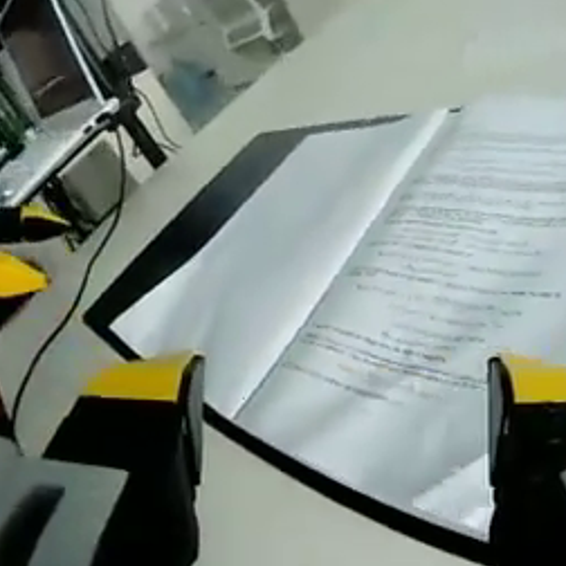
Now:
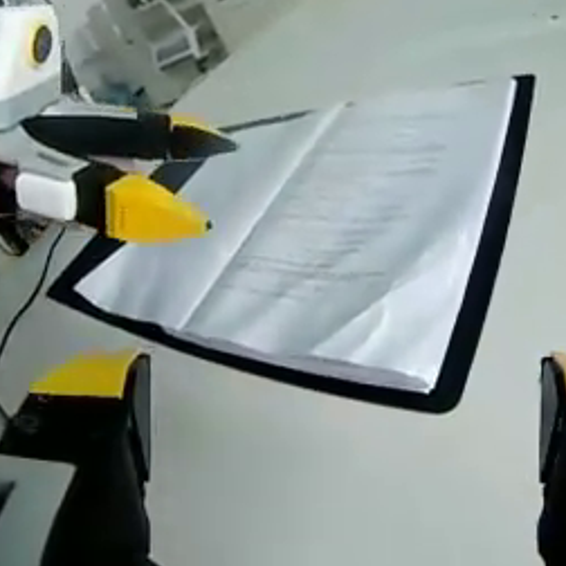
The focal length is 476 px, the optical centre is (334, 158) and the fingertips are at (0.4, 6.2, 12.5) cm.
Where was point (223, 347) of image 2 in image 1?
[289, 454]
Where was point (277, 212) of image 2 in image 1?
[363, 262]
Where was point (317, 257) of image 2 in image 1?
[423, 339]
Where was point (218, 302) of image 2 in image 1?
[283, 389]
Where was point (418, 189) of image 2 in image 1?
[563, 243]
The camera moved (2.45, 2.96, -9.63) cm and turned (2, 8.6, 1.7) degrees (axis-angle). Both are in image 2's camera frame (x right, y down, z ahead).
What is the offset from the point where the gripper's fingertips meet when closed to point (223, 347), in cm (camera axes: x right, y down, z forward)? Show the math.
In image 1: (289, 454)
Lens distortion: too large to triangulate
Depth by eye ≈ 28.5 cm
Right of the camera ≈ -7.2 cm
Down from the camera ≈ 12.2 cm
From the fingertips = (right, down, depth) − fingertips = (-7.2, 12.2, 28.5) − (0.4, 6.2, 12.5) = (-7.6, 6.0, 16.0) cm
Between the fingers? no
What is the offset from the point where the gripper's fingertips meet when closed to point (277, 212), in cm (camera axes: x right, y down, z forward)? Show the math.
In image 1: (363, 262)
Lens distortion: small
With the camera's turn undone = (363, 262) rotated by (-2, -8.6, -1.7) degrees = (295, 280)
Shift in y = 280 − 212 = 68 px
Pixels from centre = 280 − 158 = 122 px
Depth = (focal length × move down − pixels from centre × move ahead) / shift = (476 × 2.96 − 122 × (-9.63)) / 68 = (1408.96 − (-1174.86)) / 68 = 2583.82 / 68 = 38.0 cm
Right of the camera = (x − centre x) × depth / focal length = (277 − 334) × 38.0 / 476 = -4.6 cm
Down from the camera = (y − centre y) × depth / focal length = (212 − 158) × 38.0 / 476 = 4.3 cm
From the fingertips = (right, down, depth) − fingertips = (-4.6, 4.3, 38.0) − (0.4, 6.2, 12.5) = (-5.0, -1.9, 25.5) cm
Between the fingers? no
